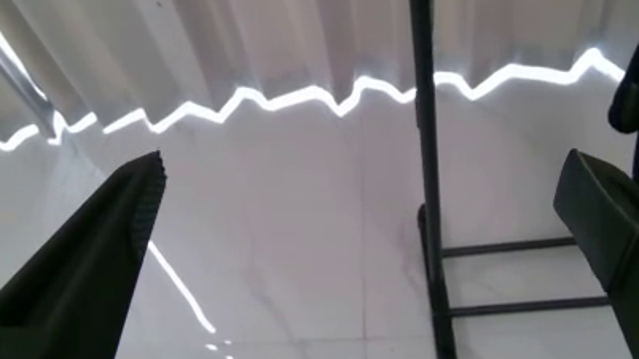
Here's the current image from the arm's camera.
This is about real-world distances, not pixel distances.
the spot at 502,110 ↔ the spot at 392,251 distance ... 45.3 cm
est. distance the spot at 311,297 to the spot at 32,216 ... 76.5 cm
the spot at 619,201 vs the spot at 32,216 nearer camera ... the spot at 619,201
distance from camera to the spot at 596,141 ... 116.0 cm
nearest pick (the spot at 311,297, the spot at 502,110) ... the spot at 311,297
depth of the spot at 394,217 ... 113.9 cm
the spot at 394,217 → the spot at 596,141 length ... 49.3 cm
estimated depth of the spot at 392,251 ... 108.7 cm
